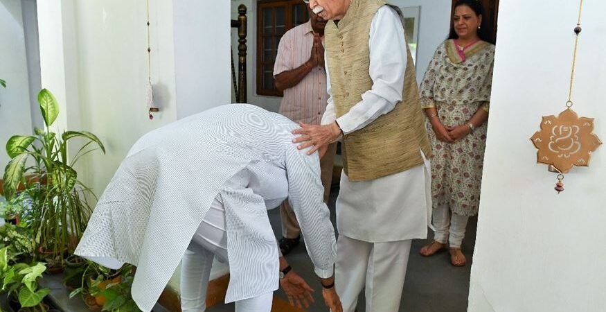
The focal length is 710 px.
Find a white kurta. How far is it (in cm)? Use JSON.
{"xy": [395, 191], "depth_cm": 296.7}
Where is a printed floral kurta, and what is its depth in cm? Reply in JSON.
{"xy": [457, 110], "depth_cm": 382.2}
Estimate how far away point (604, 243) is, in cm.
230.1
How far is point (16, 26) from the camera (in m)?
5.357
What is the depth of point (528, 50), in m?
2.374
